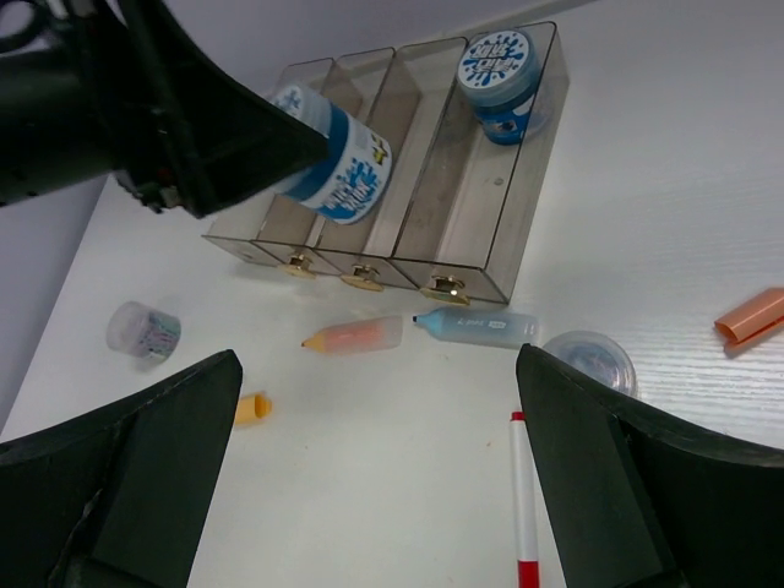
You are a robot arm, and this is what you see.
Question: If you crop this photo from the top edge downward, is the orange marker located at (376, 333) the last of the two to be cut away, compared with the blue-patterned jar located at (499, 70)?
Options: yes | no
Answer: yes

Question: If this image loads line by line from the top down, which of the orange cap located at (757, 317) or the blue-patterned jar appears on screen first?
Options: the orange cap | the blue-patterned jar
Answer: the blue-patterned jar

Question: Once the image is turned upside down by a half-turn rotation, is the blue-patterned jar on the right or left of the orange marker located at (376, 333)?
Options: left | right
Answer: left

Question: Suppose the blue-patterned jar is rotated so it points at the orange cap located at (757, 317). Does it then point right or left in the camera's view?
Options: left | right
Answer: right

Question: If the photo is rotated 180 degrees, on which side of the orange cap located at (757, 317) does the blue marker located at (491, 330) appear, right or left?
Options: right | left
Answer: right

